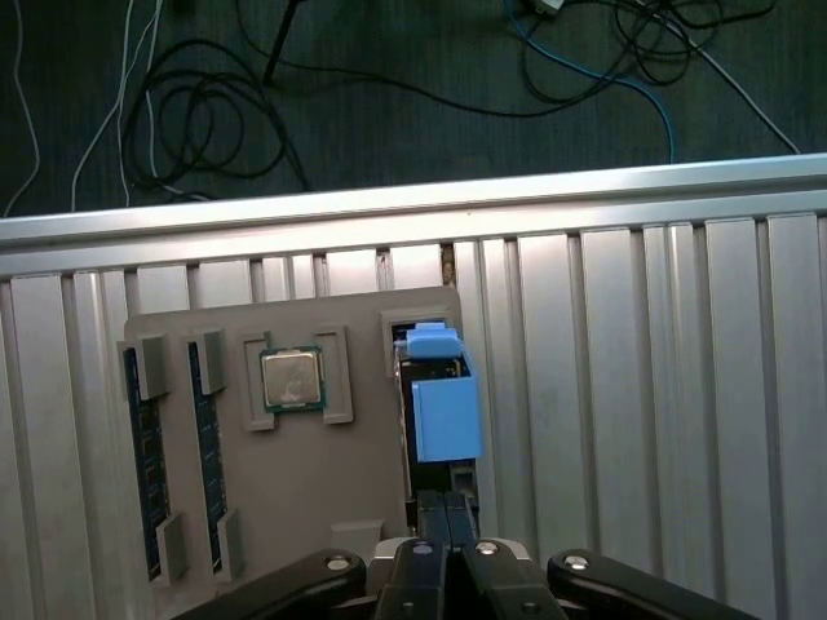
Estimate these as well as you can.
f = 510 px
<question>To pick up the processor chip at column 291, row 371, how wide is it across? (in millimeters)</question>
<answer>34 mm</answer>
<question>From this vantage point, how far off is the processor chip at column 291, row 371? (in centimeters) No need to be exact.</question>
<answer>30 cm</answer>
